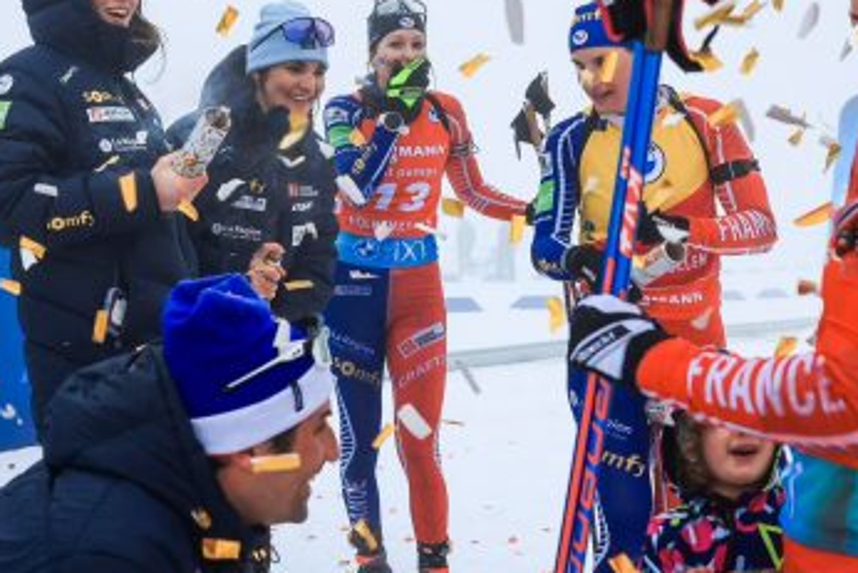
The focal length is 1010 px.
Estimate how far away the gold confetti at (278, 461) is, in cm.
184.9
